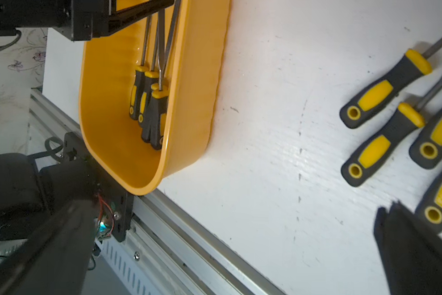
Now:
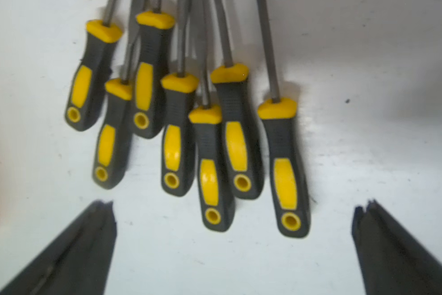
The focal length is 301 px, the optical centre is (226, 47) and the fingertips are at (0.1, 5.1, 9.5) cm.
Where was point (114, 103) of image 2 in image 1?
[401, 123]
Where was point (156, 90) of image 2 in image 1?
out of view
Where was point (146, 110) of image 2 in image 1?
[439, 145]
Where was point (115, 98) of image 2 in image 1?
[405, 119]
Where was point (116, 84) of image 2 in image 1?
[410, 109]
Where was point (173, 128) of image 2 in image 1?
out of view
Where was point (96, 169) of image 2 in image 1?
[350, 165]
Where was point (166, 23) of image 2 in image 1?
out of view
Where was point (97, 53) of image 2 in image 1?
[405, 76]
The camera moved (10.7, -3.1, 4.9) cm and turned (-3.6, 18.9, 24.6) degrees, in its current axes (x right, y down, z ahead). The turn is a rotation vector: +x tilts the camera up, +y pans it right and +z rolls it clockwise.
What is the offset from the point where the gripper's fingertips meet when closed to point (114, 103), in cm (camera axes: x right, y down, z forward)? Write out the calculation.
In image 1: (401, 123)
Lens distortion: small
Without the rotation = (401, 123) rotated by (3.6, -18.9, -24.6) degrees = (297, 46)
Parallax in x = 297 - 114 = 183 px
Pixels from centre = 297 - 226 = 71 px
Depth = (focal length * move right - pixels from centre * move ahead) / parallax = (301 * 10.7 - 71 * 4.9) / 183 = (3220.7 - 347.9) / 183 = 2872.8 / 183 = 15.7 cm
Right of the camera ≈ -5.9 cm
Down from the camera ≈ 2.7 cm
Offset = (right, down, depth) - fingertips = (-5.9, 2.7, 15.7) - (0.1, 5.1, 9.5) = (-6.0, -2.4, 6.2) cm
Is that point where the fingertips would close? no
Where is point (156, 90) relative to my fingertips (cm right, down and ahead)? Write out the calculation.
In image 1: out of view, so can't triangulate
Depth ≈ 14.7 cm
Right of the camera = (x - centre x) * depth / focal length = (156 - 226) * 14.7 / 301 = -3.4 cm
Down from the camera = (y - centre y) * depth / focal length = (90 - 47) * 14.7 / 301 = 2.1 cm
Offset = (right, down, depth) - fingertips = (-3.4, 2.1, 14.7) - (0.1, 5.1, 9.5) = (-3.5, -3.0, 5.2) cm
Is that point where the fingertips would close? no
